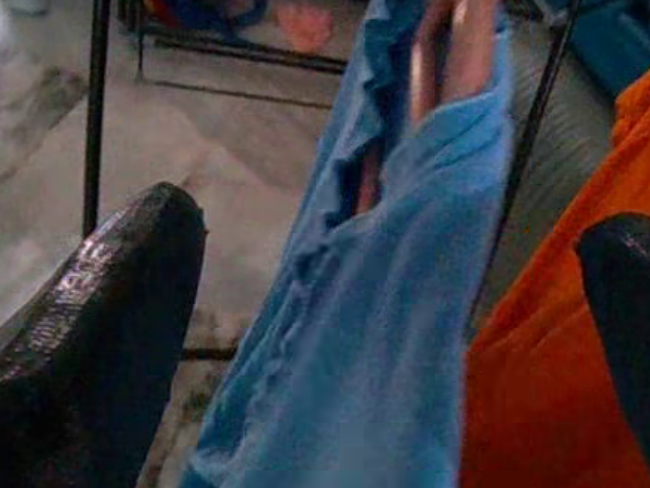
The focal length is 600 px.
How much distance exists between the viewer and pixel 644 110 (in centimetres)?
35.1

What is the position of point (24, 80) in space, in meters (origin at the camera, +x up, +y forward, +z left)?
(0.307, 1.125, 0.564)

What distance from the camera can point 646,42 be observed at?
769 millimetres

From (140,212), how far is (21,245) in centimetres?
92.4

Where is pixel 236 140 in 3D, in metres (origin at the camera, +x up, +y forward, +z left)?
(0.204, 1.175, 0.173)

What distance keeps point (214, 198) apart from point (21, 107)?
38.8cm

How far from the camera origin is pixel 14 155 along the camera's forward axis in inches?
39.69

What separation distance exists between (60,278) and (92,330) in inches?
0.43

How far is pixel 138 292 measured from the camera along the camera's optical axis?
75 mm

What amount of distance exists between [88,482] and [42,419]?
0.013 m

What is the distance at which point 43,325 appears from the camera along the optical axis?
0.065 metres

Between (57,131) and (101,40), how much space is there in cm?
51.1

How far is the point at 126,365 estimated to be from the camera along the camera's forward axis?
0.243 feet

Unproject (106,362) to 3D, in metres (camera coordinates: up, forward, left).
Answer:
(-0.013, 0.069, 0.024)

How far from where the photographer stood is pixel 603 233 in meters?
0.096

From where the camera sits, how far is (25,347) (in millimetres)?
63

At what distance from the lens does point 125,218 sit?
86mm
